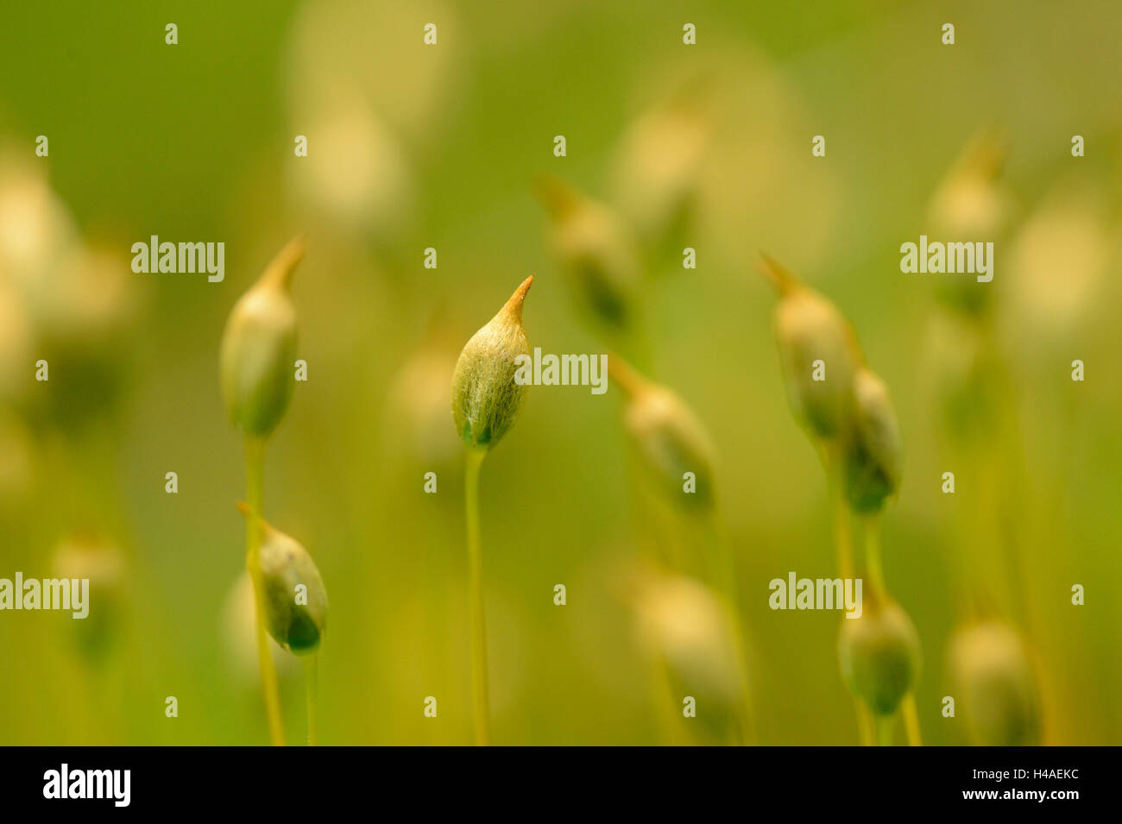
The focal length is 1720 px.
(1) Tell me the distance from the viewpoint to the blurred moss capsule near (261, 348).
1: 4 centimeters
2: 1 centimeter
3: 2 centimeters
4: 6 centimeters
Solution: 4
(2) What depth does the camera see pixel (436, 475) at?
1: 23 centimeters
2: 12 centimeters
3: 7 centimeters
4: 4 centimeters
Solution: 3
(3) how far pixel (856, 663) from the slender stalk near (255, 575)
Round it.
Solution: 2 centimeters
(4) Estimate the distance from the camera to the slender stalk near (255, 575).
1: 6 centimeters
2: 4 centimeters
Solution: 1
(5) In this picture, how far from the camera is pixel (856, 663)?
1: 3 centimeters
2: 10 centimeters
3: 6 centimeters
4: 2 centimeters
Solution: 3
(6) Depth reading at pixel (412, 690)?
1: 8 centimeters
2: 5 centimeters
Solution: 1
